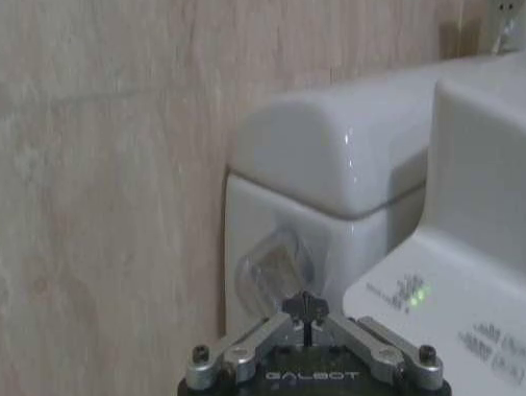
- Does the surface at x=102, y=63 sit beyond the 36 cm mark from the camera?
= No
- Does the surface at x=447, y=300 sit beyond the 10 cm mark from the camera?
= Yes
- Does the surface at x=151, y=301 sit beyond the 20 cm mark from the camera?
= Yes
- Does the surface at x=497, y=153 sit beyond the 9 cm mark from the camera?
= Yes
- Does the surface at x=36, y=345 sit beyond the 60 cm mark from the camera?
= No
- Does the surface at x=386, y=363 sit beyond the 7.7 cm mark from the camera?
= Yes
